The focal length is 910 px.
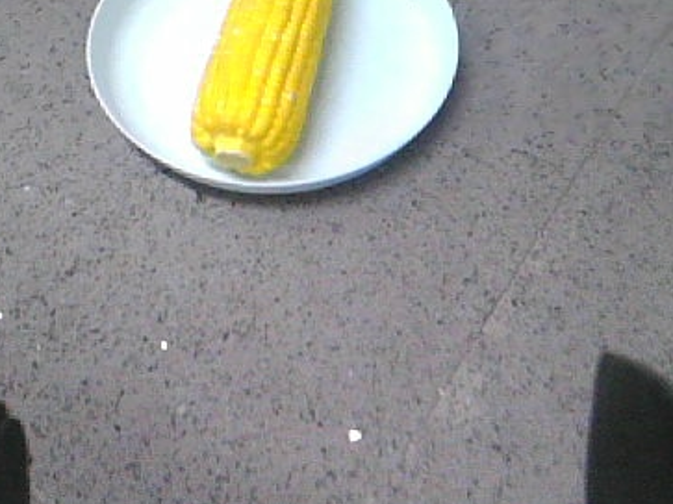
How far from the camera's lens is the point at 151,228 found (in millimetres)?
414

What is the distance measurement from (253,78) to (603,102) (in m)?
0.181

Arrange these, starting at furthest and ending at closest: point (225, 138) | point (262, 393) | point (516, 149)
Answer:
point (516, 149) → point (225, 138) → point (262, 393)

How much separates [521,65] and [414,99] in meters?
0.066

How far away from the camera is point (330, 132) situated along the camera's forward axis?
0.439 m

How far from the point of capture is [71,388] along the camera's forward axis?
14.73 inches

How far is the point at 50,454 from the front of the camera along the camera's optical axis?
0.360 metres

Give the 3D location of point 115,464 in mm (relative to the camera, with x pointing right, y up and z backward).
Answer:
(-86, -83, -359)

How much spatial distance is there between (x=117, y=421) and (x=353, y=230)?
133 millimetres

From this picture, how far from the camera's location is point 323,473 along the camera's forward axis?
36.1 cm

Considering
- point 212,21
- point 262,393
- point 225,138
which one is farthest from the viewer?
point 212,21

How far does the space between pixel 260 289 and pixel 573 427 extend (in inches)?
5.55

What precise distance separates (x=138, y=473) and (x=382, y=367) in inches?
4.21

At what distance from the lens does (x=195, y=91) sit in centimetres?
44.9

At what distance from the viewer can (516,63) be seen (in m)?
0.472

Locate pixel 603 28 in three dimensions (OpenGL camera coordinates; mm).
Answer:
(141, 119, -488)

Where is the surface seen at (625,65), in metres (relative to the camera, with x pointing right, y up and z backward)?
(0.148, 0.096, -0.475)

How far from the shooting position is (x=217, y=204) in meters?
0.422

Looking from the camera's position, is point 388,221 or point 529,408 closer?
point 529,408

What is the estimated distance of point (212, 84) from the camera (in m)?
0.404

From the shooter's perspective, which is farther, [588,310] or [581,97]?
[581,97]

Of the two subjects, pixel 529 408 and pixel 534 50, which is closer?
pixel 529 408

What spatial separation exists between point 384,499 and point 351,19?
0.823 feet
